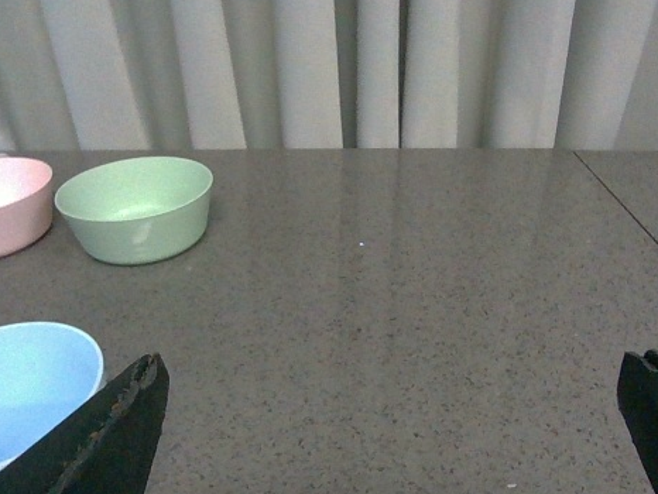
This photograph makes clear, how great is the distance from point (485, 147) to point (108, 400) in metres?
0.620

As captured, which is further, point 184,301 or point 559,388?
point 184,301

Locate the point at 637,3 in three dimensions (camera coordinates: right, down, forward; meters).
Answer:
(0.302, -0.239, 0.541)

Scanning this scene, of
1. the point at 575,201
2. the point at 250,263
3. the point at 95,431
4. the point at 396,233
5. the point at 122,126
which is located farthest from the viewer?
the point at 122,126

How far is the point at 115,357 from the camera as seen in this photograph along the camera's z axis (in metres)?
0.337

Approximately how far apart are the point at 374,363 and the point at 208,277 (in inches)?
5.75

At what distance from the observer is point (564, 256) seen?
0.426 metres

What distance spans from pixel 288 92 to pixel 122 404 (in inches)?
21.89

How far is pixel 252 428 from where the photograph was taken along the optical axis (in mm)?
288

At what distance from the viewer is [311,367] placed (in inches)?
12.85

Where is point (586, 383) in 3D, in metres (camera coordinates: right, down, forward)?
(0.143, 0.076, 0.311)

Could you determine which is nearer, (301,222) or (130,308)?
(130,308)

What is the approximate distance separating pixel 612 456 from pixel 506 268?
16.8 cm

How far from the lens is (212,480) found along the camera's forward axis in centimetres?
26.3

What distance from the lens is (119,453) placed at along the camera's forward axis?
0.082 m

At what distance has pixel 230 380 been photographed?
31.9 centimetres

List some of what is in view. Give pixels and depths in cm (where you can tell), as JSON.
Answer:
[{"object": "pale curtain", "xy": [348, 21], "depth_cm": 58.0}, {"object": "green bowl", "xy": [136, 206]}, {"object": "speckled grey tabletop", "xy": [445, 290], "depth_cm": 39.1}]

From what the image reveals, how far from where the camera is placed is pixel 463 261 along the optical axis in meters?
0.422
